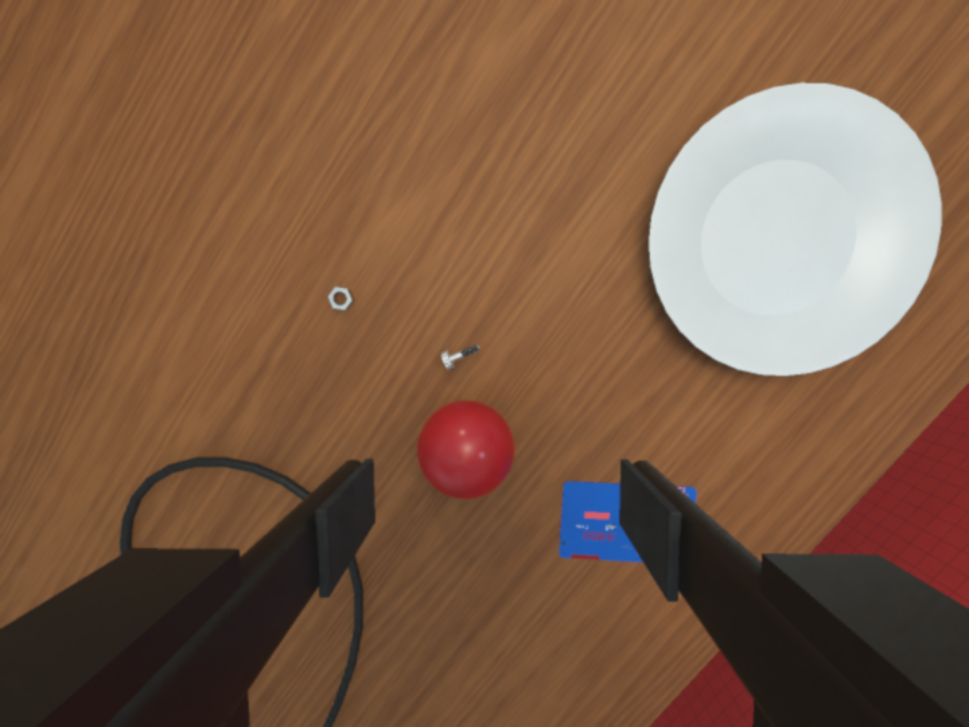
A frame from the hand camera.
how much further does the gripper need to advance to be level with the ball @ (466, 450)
0.090 metres more.
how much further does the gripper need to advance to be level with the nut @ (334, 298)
0.138 metres more.
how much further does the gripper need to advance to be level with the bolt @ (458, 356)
0.135 metres more.
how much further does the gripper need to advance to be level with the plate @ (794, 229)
0.133 metres more.
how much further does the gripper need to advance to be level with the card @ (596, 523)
0.147 metres more.
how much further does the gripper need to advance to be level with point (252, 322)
0.144 metres more.
